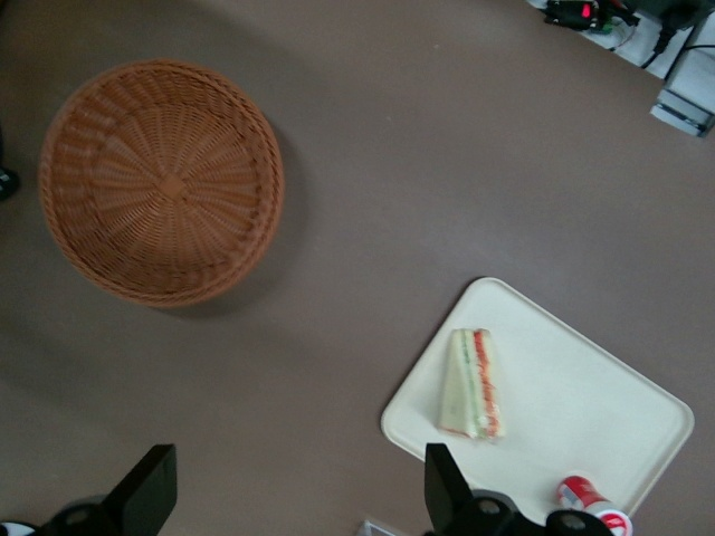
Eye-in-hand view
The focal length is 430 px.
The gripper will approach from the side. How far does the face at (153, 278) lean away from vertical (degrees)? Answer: 40 degrees
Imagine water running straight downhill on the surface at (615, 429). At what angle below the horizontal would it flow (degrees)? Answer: 0 degrees
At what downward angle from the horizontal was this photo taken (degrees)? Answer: 87 degrees
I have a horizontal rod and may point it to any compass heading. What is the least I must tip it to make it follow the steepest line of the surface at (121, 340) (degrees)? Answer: 0 degrees
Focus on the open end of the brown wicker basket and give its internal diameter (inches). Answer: 10.7 inches
